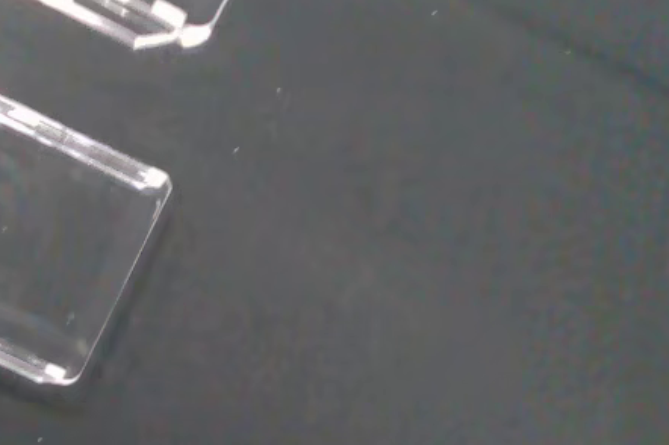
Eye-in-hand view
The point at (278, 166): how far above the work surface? 0.0 cm
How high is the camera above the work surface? 32.1 cm
